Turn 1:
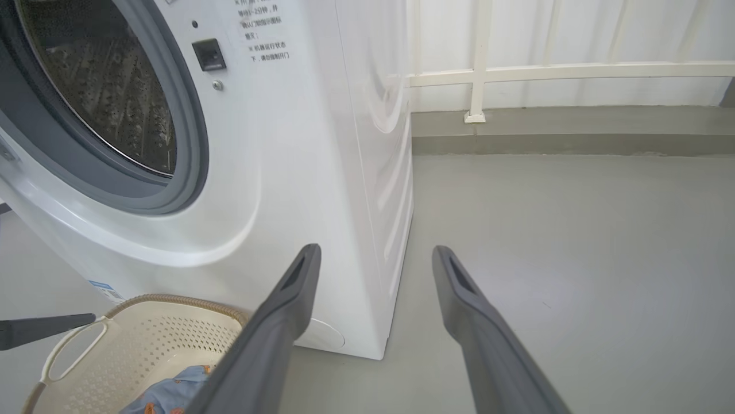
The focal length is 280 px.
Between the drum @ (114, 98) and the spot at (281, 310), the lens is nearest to the spot at (281, 310).
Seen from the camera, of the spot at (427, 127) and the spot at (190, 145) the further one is the spot at (427, 127).
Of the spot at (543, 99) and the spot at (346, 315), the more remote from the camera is the spot at (543, 99).
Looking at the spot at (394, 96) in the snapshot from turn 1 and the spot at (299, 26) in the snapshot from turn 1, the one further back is the spot at (394, 96) in the snapshot from turn 1.
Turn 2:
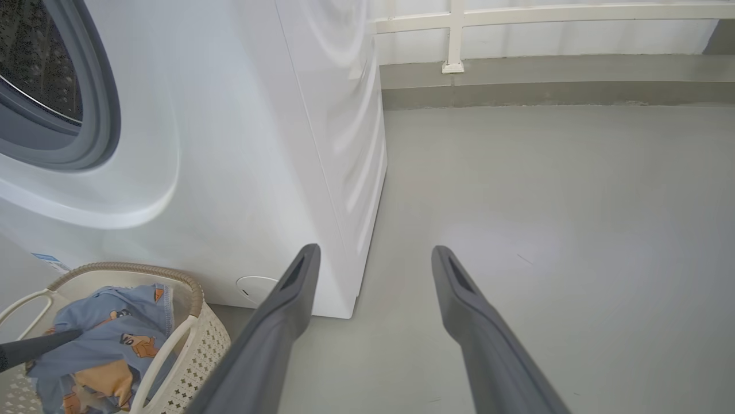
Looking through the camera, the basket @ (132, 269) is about 39 centimeters away.
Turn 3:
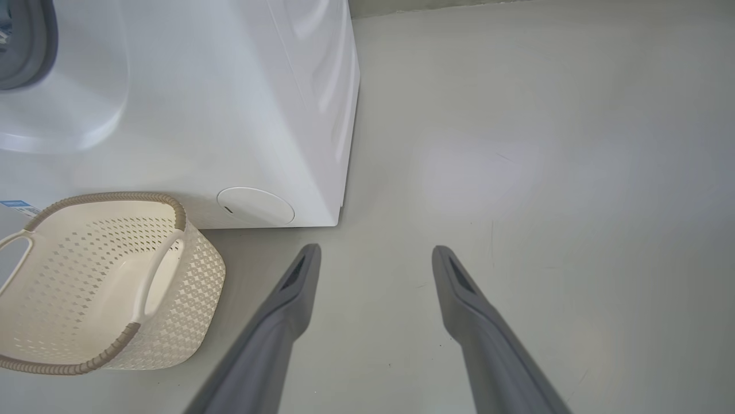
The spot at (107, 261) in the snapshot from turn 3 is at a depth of 46 centimeters.
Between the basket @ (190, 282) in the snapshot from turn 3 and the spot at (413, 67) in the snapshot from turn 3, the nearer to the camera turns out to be the basket @ (190, 282) in the snapshot from turn 3.
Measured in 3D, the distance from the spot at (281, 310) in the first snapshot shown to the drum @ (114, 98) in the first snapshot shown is 53 centimeters.
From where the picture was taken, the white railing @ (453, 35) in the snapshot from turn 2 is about 81 centimeters away.
